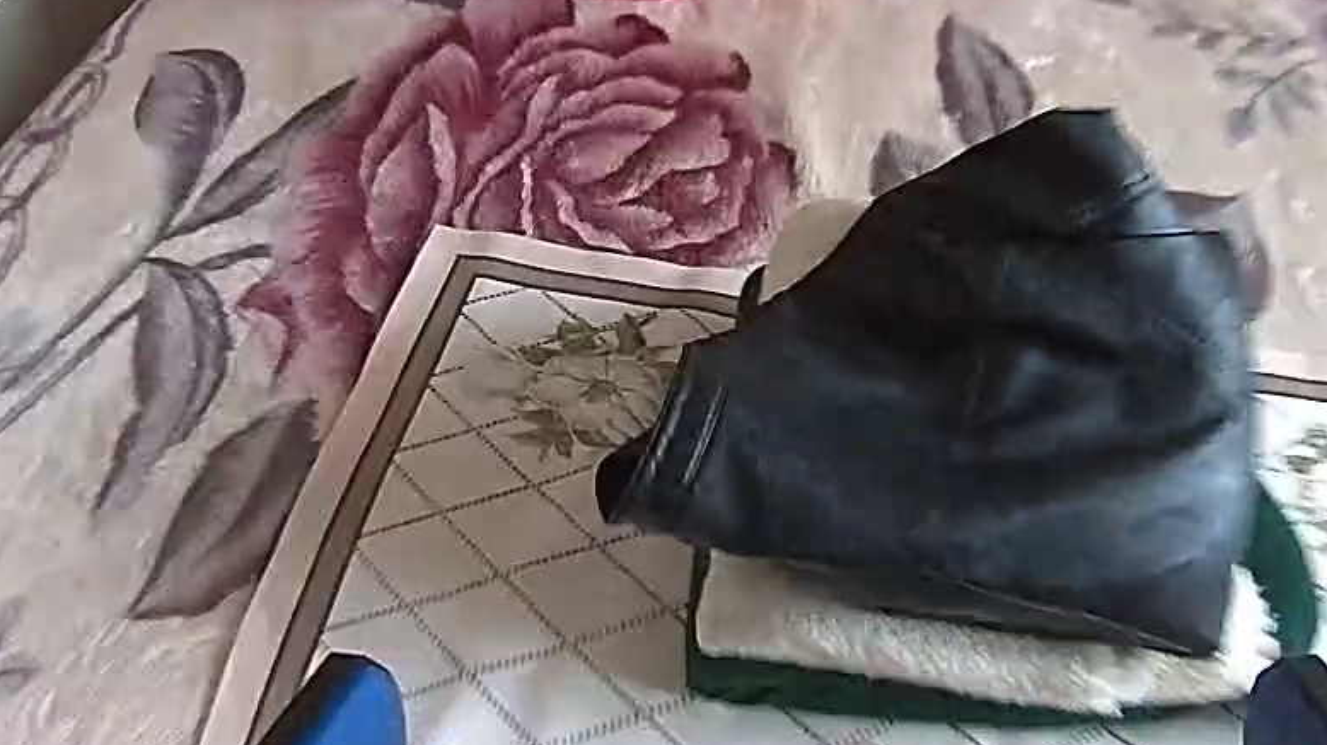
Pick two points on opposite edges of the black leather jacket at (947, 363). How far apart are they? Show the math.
Actual size ≈ 21.1 cm
Endpoints: (908, 613), (982, 141)
Apparent size = sqrt((982 - 908)^2 + (613 - 141)^2) = 478 px
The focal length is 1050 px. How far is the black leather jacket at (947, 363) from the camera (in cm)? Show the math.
Depth = focal length * actual size / apparent size = 1050 * 21.1 / 478 = 46.3 cm
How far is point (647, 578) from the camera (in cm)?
57.9
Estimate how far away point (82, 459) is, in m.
0.60
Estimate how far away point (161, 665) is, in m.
0.52
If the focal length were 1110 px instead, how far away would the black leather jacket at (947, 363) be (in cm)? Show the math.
Depth = focal length * actual size / apparent size = 1110 * 21.1 / 478 = 49.0 cm
